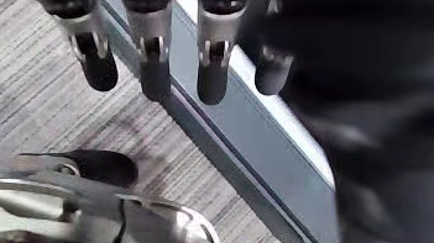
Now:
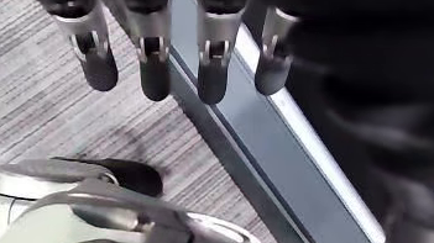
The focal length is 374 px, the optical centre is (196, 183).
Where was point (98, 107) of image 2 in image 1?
[61, 98]
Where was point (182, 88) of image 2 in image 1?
hidden
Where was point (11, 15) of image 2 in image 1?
out of view
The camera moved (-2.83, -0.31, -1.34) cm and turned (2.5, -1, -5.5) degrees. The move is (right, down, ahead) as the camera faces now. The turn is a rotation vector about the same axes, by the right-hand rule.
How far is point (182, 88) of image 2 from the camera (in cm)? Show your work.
In image 1: hidden, so can't triangulate
Estimated depth ≈ 54.5 cm
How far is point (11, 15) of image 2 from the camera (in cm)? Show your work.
In image 1: out of view, so can't triangulate
Estimated depth ≈ 57.8 cm
